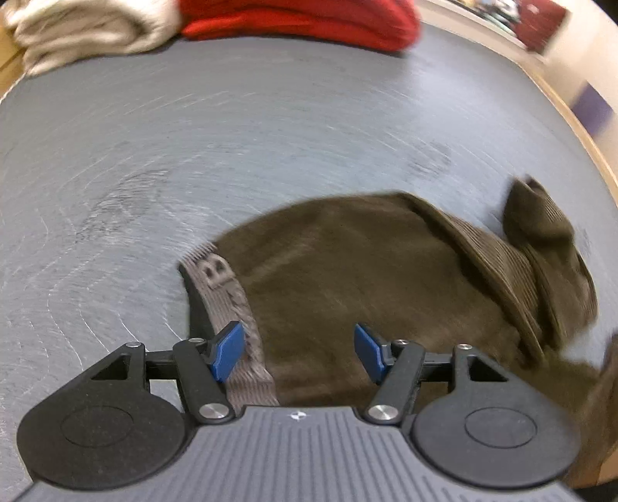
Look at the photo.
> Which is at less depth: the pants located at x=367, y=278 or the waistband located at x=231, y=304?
the waistband
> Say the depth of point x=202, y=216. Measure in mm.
286 millimeters
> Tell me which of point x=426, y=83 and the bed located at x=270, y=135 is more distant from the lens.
point x=426, y=83
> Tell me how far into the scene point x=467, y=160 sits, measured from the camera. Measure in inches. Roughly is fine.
16 inches
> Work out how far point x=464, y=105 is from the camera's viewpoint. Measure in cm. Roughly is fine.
50 centimeters
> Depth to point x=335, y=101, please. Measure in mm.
410 millimeters
